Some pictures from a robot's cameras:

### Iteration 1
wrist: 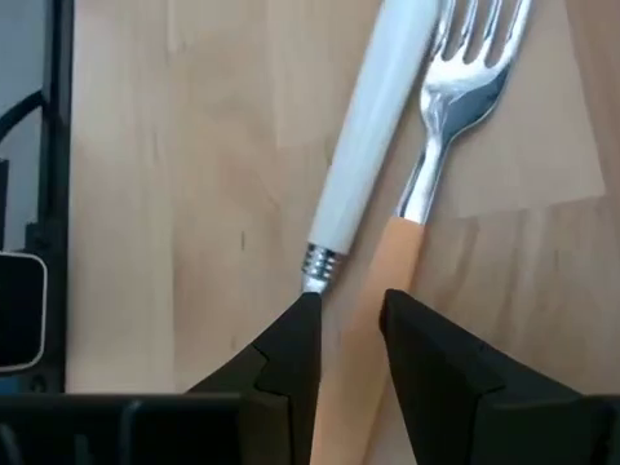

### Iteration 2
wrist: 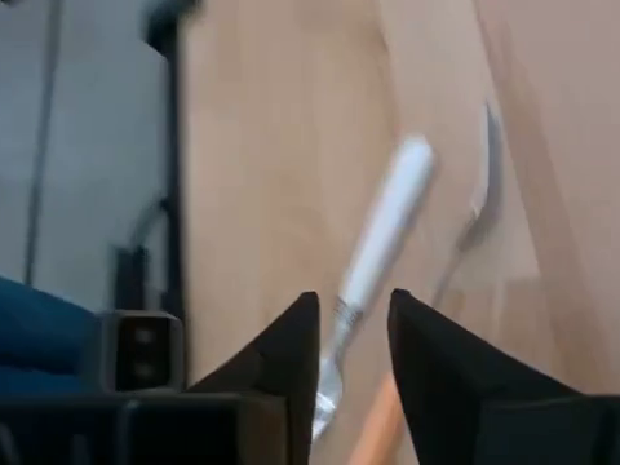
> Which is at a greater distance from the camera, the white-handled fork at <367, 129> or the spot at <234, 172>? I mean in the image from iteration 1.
the spot at <234, 172>
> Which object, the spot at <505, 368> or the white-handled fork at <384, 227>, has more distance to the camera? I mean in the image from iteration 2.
the white-handled fork at <384, 227>
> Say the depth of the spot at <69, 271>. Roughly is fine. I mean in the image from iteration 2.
63 in
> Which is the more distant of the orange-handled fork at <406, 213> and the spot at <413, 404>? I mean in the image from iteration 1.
the orange-handled fork at <406, 213>
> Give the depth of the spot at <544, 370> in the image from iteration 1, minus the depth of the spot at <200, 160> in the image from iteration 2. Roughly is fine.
-7 in
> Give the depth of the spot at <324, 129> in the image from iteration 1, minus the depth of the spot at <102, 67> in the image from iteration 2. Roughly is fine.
-66 in
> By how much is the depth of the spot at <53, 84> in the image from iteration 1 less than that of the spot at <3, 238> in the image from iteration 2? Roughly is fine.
67 in
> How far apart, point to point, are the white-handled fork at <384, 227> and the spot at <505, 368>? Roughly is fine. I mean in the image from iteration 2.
5 in
